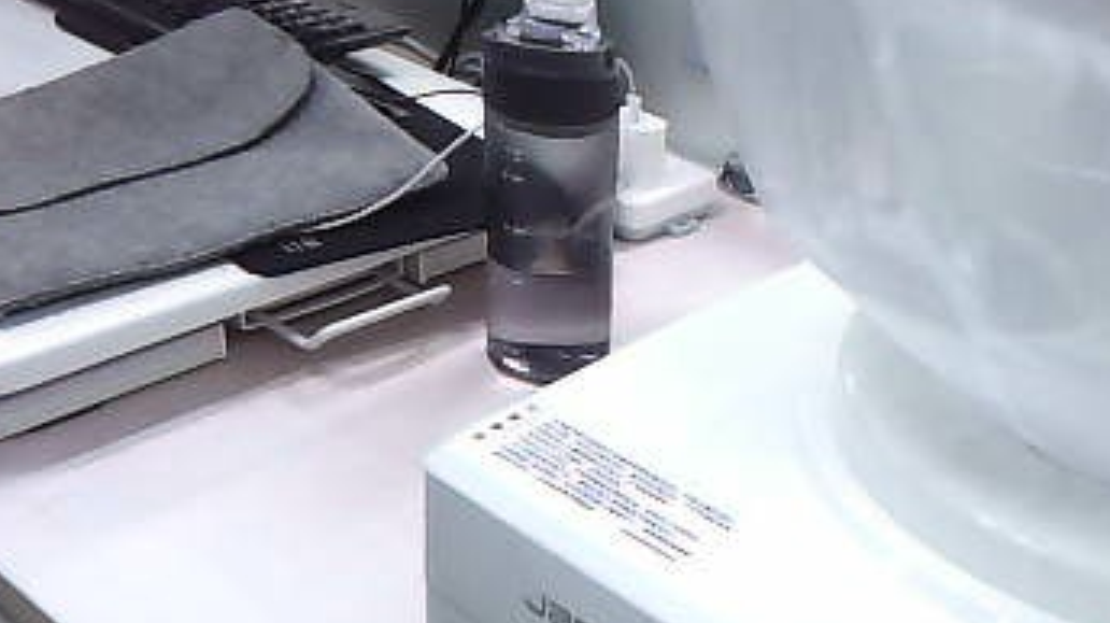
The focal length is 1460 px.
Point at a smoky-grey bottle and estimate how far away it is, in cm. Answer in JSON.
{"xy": [550, 192], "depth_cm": 76.4}
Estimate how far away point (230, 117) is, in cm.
87.7
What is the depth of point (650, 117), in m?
1.019
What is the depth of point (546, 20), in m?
0.737
